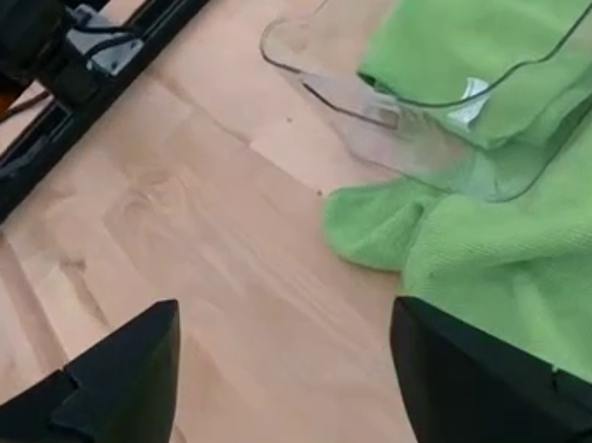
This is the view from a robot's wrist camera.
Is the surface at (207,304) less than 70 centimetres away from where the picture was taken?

yes

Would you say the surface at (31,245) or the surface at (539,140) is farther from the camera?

Of the surface at (31,245) and the surface at (539,140), the one farther from the camera is the surface at (31,245).

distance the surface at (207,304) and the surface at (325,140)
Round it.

The Euclidean distance from the surface at (207,304) to the surface at (325,140) measures 16 centimetres.

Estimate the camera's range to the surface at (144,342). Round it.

The distance from the camera to the surface at (144,342) is 8 centimetres.

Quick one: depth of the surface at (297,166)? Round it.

In this image, the depth of the surface at (297,166) is roughly 45 centimetres.

